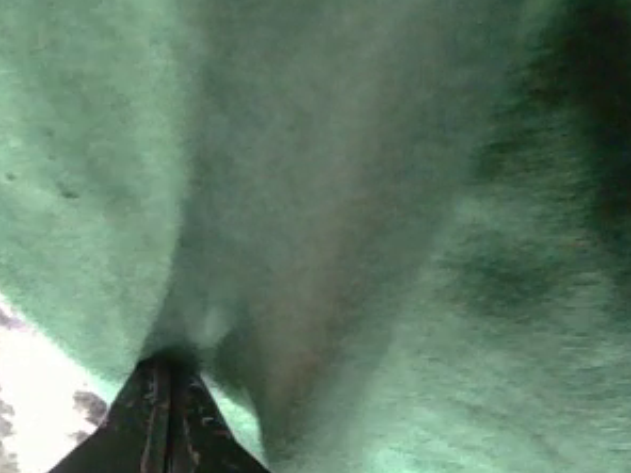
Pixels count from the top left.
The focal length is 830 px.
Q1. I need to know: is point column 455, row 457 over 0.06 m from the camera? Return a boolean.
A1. true

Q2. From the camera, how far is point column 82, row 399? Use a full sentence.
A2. From the look of it, point column 82, row 399 is 0.174 m from the camera.

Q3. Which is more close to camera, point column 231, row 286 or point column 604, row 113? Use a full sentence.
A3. Between point column 231, row 286 and point column 604, row 113, the one more in the foreground is point column 604, row 113.

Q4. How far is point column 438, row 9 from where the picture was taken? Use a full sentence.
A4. The range from the camera to point column 438, row 9 is 0.063 m.

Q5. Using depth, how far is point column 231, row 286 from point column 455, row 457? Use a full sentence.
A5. A string stretched from point column 231, row 286 to point column 455, row 457 would measure 0.039 m.

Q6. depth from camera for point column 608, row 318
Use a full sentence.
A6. The distance between the lens and point column 608, row 318 is 0.085 m.

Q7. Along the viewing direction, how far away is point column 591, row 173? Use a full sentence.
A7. The distance from the camera to point column 591, row 173 is 0.074 m.

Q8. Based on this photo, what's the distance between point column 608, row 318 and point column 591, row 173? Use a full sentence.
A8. distance from point column 608, row 318 to point column 591, row 173 is roughly 0.018 m

